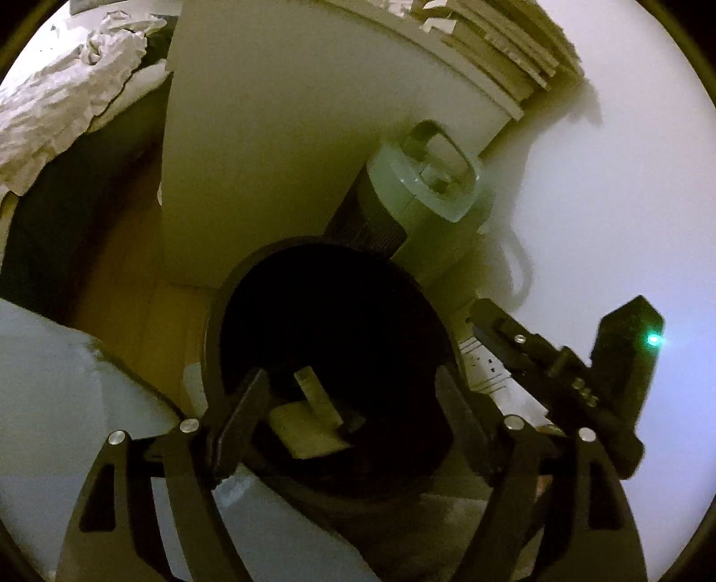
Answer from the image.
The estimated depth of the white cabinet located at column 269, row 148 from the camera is 14.7 in.
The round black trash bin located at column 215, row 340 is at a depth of 7.1 in.
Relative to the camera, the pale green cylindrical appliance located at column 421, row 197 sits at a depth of 11.4 in.
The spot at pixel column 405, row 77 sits 11.6 in from the camera.
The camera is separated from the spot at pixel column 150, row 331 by 21.3 in.
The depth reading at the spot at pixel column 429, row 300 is 13.2 in.
